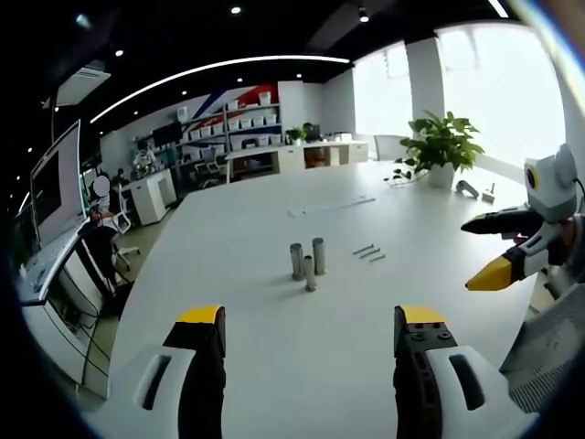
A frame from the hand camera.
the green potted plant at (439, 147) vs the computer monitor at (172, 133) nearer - the green potted plant
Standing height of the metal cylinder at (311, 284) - 2.4 inches
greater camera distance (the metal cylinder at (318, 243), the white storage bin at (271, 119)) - the white storage bin
